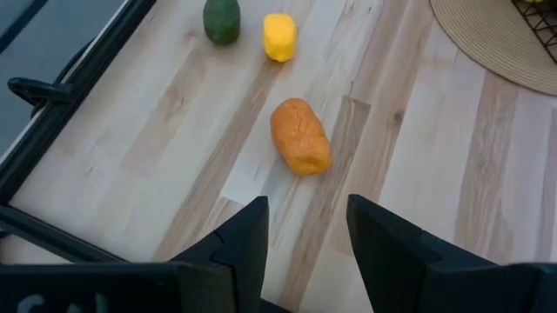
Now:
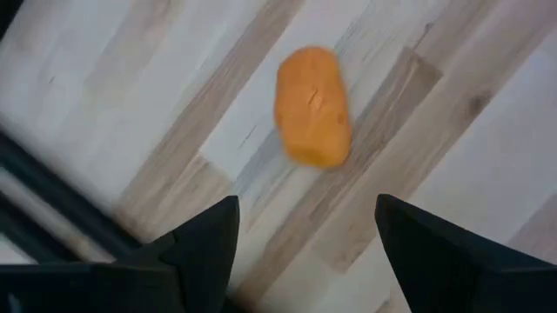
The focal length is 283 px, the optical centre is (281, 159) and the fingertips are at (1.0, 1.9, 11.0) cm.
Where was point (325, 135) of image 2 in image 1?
[314, 145]
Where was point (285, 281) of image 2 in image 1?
[316, 280]
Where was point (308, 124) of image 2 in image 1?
[301, 140]
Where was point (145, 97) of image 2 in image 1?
[171, 164]
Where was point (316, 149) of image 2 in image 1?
[312, 156]
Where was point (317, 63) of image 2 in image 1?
[296, 105]
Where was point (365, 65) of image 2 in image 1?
[323, 110]
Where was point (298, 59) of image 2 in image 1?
[284, 106]
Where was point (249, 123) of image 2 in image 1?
[255, 162]
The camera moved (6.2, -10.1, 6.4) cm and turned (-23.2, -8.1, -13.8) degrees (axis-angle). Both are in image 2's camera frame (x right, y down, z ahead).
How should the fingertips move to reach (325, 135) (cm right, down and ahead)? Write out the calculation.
Match in image 1: (314, 145)
Lens distortion: small
Corrected for the turn = (314, 145) rotated by (23.2, 8.1, 13.8) degrees = (379, 35)
Disparity in y = 35 - 135 = -100 px
Pixels from centre = 35 - 159 = -124 px
Depth = (focal length * move down - pixels from centre * move ahead) / disparity = (283 * (-10.1) - (-124) * 6.4) / (-100) = (-2858.3 - (-793.6)) / (-100) = -2064.7 / (-100) = 20.6 cm
Right of the camera = (x - centre x) * depth / focal length = (325 - 281) * 20.6 / 283 = 3.2 cm
Down from the camera = (y - centre y) * depth / focal length = (135 - 159) * 20.6 / 283 = -1.7 cm
Offset = (right, down, depth) - fingertips = (3.2, -1.7, 20.6) - (1.0, 1.9, 11.0) = (2.2, -3.6, 9.6) cm
Would the fingertips close on that exact spot? no
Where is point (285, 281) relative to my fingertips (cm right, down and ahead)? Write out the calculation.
Match in image 1: (316, 280)
Lens distortion: small
Corrected for the turn = (316, 280) rotated by (23.2, 8.1, 13.8) degrees = (338, 170)
Disparity in y = 170 - 281 = -111 px
Pixels from centre = 170 - 159 = 11 px
Depth = (focal length * move down - pixels from centre * move ahead) / disparity = (283 * (-10.1) - 11 * 6.4) / (-111) = (-2858.3 - 70.4) / (-111) = -2928.7 / (-111) = 26.4 cm
Right of the camera = (x - centre x) * depth / focal length = (285 - 281) * 26.4 / 283 = 0.4 cm
Down from the camera = (y - centre y) * depth / focal length = (281 - 159) * 26.4 / 283 = 11.4 cm
Offset = (right, down, depth) - fingertips = (0.4, 11.4, 26.4) - (1.0, 1.9, 11.0) = (-0.6, 9.5, 15.4) cm
Would the fingertips close on that exact spot? no
